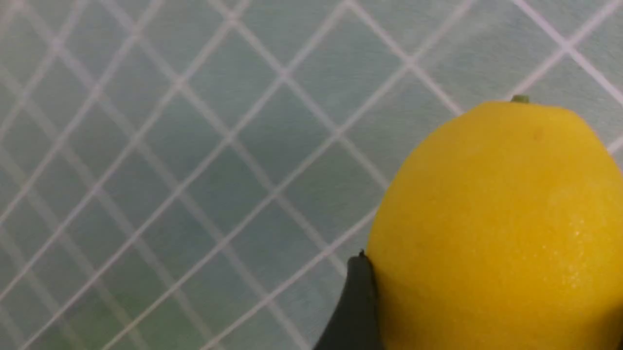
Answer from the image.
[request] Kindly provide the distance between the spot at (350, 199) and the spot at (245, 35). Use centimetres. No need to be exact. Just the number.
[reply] 10
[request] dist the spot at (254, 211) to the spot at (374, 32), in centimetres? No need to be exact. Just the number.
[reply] 11
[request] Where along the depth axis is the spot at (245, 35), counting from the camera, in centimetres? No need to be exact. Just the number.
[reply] 23
